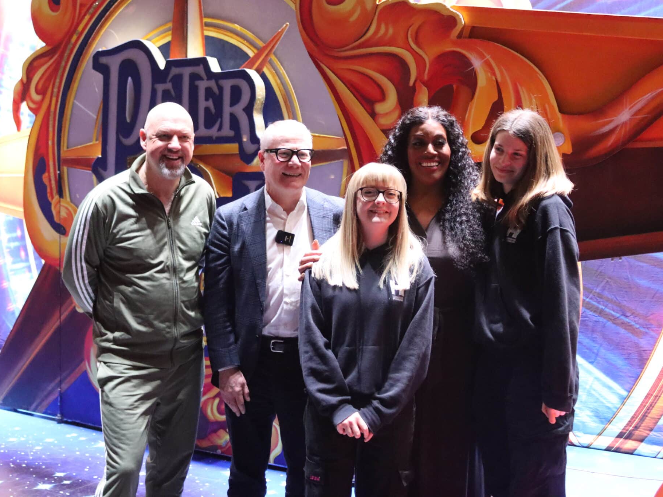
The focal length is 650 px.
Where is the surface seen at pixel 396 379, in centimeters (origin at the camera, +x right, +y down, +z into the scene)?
(21, 42, 208)

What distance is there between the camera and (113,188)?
2548 millimetres

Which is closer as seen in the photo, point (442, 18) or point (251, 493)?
point (251, 493)

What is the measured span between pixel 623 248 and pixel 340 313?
1.61m

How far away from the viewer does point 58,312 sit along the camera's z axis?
14.1 feet

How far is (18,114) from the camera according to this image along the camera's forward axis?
4.46m

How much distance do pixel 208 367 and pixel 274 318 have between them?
1621 mm

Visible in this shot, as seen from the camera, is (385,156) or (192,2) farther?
(192,2)

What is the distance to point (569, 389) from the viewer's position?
206 cm

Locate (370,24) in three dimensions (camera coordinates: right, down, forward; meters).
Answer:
(0.19, -1.10, 3.21)

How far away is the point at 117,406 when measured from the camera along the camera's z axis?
247 centimetres

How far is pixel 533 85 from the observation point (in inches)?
117

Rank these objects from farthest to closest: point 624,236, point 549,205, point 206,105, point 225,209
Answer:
point 206,105 → point 624,236 → point 225,209 → point 549,205

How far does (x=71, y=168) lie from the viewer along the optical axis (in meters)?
4.17

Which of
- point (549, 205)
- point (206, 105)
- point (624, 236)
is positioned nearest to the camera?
point (549, 205)

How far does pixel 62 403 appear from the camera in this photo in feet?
14.1

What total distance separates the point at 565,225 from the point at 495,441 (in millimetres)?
784

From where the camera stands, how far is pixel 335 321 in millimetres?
2130

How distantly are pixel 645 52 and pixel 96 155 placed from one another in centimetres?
310

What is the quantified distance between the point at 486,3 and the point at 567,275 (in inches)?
63.6

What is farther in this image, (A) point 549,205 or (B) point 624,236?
(B) point 624,236

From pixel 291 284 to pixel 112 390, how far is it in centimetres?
82

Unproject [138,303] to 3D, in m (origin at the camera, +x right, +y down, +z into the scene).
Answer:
(-0.75, 0.21, 2.51)
